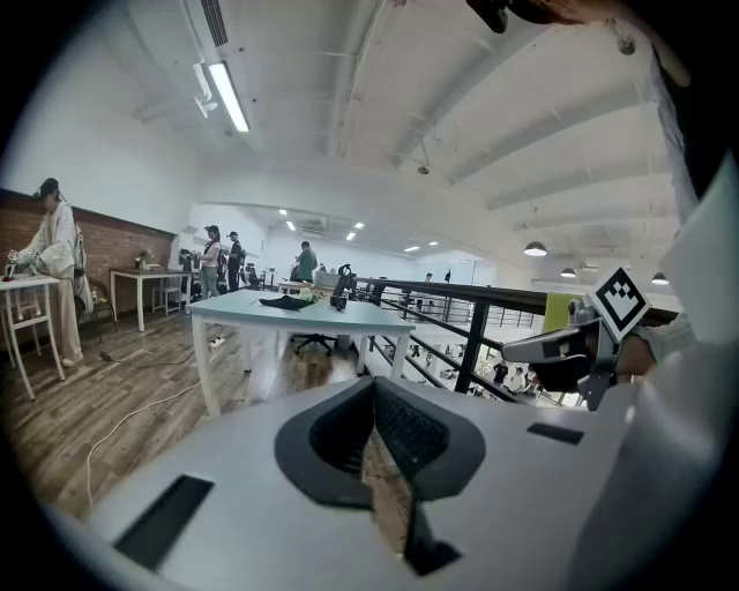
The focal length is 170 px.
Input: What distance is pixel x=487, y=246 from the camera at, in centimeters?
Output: 424.1 centimeters
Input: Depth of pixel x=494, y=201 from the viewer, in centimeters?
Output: 374.3 centimeters
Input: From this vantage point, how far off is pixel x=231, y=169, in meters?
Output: 2.372 meters
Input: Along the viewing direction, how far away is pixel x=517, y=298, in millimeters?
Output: 525 millimeters
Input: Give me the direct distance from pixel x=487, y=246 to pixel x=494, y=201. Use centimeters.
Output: 124.9 centimeters
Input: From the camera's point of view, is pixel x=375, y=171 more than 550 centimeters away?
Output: no
